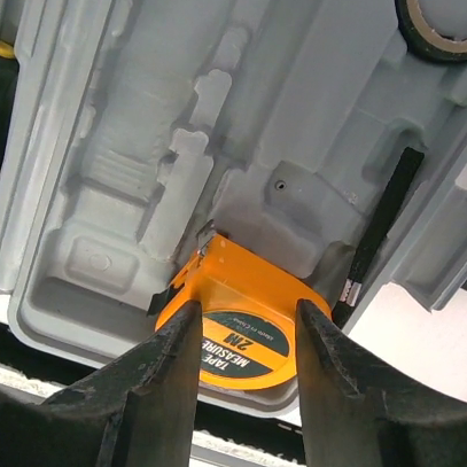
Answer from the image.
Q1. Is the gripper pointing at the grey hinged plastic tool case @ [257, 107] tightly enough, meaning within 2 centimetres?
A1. no

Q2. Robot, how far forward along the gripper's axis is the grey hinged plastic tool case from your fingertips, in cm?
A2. 4.7

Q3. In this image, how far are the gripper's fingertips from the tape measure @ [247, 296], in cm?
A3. 0.4

